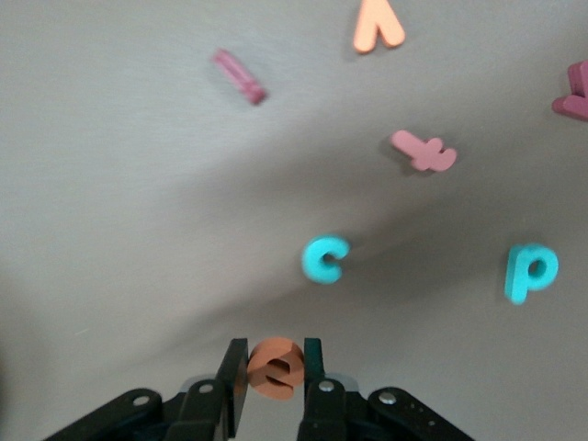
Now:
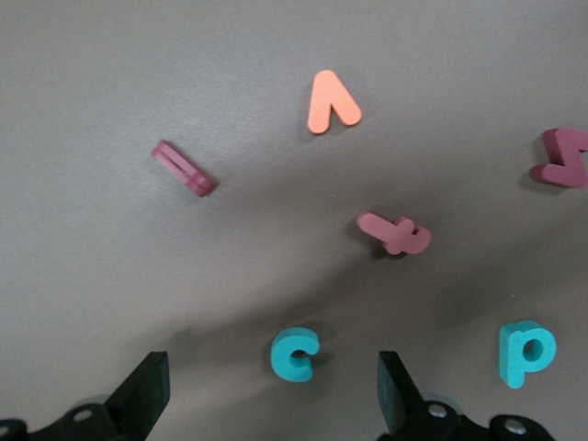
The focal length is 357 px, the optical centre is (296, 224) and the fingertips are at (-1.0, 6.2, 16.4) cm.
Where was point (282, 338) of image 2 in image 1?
[314, 242]
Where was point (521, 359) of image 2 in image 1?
[526, 277]
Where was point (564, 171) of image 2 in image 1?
[584, 102]
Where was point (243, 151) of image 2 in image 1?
[293, 65]
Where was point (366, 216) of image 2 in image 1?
[400, 134]
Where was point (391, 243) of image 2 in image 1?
[420, 159]
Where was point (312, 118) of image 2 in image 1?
[359, 37]
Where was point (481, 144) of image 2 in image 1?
[510, 74]
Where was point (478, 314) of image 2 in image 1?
[491, 233]
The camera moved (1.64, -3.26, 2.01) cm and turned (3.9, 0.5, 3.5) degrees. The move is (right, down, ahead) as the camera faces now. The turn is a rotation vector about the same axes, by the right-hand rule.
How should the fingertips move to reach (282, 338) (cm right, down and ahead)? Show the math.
Match in image 1: (314, 242)
Lens distortion: small
Without the rotation = (314, 242) rotated by (-3.9, -0.5, -3.5) degrees = (313, 265)
Disparity in y = 265 - 338 = -73 px
Pixels from centre = 265 - 224 = 41 px
Depth = (focal length * move down - pixels from centre * move ahead) / disparity = (357 * (-3.26) - 41 * 2.01) / (-73) = (-1163.82 - 82.41) / (-73) = -1246.23 / (-73) = 17.1 cm
Right of the camera = (x - centre x) * depth / focal length = (282 - 296) * 17.1 / 357 = -0.7 cm
Down from the camera = (y - centre y) * depth / focal length = (338 - 224) * 17.1 / 357 = 5.5 cm
Offset = (right, down, depth) - fingertips = (-0.7, 5.5, 17.1) - (-1.0, 6.2, 16.4) = (0.3, -0.7, 0.7) cm
If I closed now, would that point be between the fingertips? maybe
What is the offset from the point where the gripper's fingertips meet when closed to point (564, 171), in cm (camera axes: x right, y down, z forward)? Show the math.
Match in image 1: (584, 102)
Lens distortion: small
Without the rotation = (584, 102) rotated by (-3.9, -0.5, -3.5) degrees = (566, 113)
Disparity in y = 113 - 171 = -58 px
Pixels from centre = 113 - 224 = -111 px
Depth = (focal length * move down - pixels from centre * move ahead) / disparity = (357 * (-3.26) - (-111) * 2.01) / (-58) = (-1163.82 - (-223.11)) / (-58) = -940.71 / (-58) = 16.2 cm
Right of the camera = (x - centre x) * depth / focal length = (564 - 296) * 16.2 / 357 = 12.2 cm
Down from the camera = (y - centre y) * depth / focal length = (171 - 224) * 16.2 / 357 = -2.4 cm
Offset = (right, down, depth) - fingertips = (12.2, -2.4, 16.2) - (-1.0, 6.2, 16.4) = (13.2, -8.6, -0.2) cm
If I closed now, would that point be between the fingertips? no
